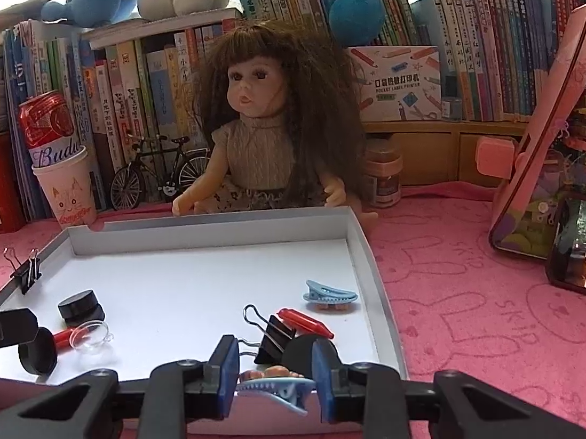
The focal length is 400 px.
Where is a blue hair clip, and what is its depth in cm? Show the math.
Position in the image: (319, 293)
Endpoints: (309, 290), (351, 302)
Apparent span = √((351 - 309)² + (302 - 290)²) = 44 px
Real span ≈ 3.2 cm
Depth = focal length · real span / apparent span = 400 · 3.2 / 44 = 29.1 cm
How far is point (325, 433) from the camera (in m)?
0.194
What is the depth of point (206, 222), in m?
0.385
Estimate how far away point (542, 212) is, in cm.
30.1
